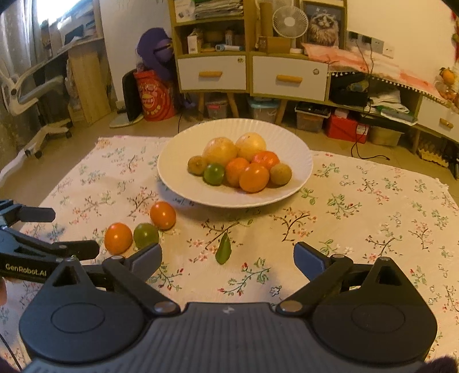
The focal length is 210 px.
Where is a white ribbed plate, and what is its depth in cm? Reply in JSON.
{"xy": [190, 143], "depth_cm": 32.7}
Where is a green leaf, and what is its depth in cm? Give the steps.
Location: (222, 255)
Edge pixels: (219, 263), (229, 238)
Size in pixels = √((229 − 219)² + (263 − 238)²) = 27 px
Actual size ≈ 2.9 cm
Distance from the camera = focal length × actual size ÷ size in pixels = 210 × 2.9 ÷ 27 = 22.6 cm
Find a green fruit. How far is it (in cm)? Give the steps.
Location: (214, 172)
Edge pixels: (211, 184), (216, 163)
Size in pixels = √((216 − 211)² + (184 − 163)²) = 22 px
Actual size ≈ 2.8 cm
Distance from the camera = focal length × actual size ÷ size in pixels = 210 × 2.8 ÷ 22 = 26.7 cm
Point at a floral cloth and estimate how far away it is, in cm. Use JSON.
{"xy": [364, 210], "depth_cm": 24.0}
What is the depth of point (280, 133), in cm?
32.5
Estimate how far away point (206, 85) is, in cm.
100.3
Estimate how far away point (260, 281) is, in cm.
18.9
